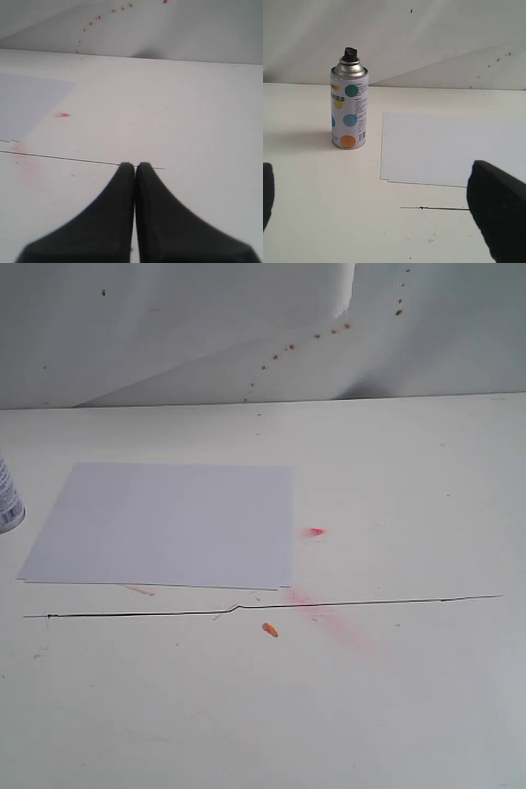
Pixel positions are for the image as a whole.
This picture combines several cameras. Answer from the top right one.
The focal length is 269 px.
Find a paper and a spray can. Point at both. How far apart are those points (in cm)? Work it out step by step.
Paper: pixel (458, 147), depth: about 47.9 cm
Spray can: pixel (349, 105), depth: about 42.0 cm
Offset across the image: about 20.2 cm
Depth offset = 47.9 - 42.0 = 5.9 cm
Distance = sqrt(offset across the image^2 + depth offset^2) = sqrt(20.2^2 + 5.9^2) = 21.0 cm
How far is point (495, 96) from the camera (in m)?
0.679
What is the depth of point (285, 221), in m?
0.331
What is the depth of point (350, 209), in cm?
35.0
